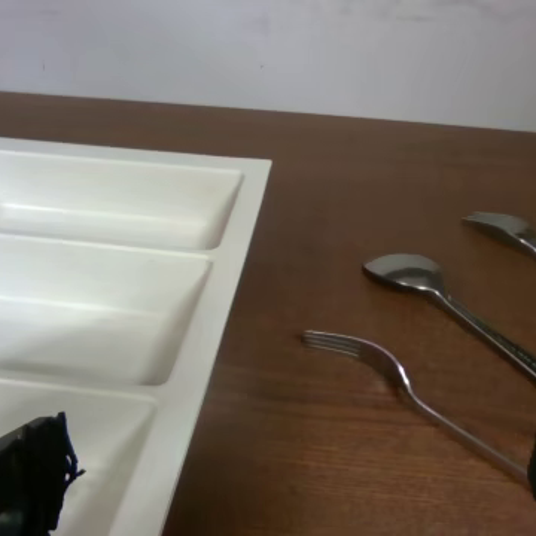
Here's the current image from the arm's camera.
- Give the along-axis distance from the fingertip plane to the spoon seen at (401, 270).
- 251 millimeters
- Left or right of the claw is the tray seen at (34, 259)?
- Left
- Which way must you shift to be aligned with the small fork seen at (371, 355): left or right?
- Right
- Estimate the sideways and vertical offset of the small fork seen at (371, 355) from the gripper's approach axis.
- Right: 46 millimeters; down: 106 millimeters
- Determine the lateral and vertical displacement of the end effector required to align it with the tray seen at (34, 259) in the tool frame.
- Left: 169 millimeters; down: 53 millimeters
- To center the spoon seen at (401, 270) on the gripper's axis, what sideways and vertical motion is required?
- Right: 75 millimeters; down: 79 millimeters
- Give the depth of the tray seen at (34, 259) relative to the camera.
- 308 millimeters
